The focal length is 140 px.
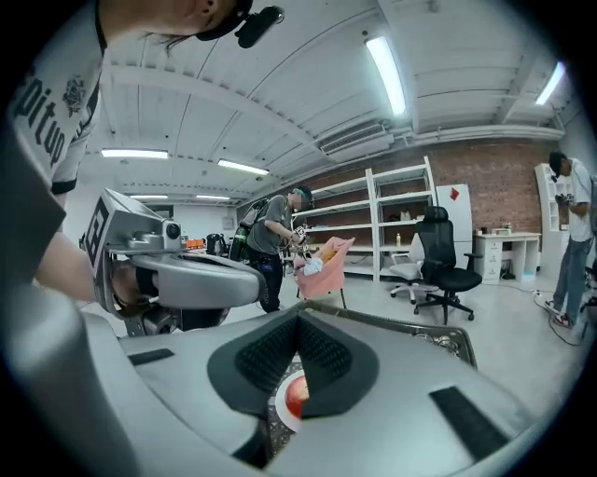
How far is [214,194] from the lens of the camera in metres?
3.944

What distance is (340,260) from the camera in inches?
52.28

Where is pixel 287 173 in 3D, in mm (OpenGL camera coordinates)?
(-309, 1681, -3520)

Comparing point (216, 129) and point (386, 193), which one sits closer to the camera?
point (216, 129)

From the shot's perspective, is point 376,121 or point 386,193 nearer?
point 376,121

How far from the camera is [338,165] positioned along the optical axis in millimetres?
2700

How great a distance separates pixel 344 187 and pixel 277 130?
1.481m

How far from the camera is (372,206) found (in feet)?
6.399

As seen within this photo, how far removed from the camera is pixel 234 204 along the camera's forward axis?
478.1 cm

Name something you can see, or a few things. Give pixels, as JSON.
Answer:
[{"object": "apple", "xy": [295, 398]}, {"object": "office chair", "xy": [449, 266]}]

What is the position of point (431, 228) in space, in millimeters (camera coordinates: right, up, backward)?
(1360, 93, -1148)

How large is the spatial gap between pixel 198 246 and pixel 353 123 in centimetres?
367.7

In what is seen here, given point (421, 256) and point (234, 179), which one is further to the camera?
point (234, 179)

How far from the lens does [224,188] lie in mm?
4042

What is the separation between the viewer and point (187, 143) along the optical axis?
5.579 ft

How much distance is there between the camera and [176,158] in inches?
78.20

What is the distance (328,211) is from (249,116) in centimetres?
214.3

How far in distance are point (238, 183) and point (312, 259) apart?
143.33 inches
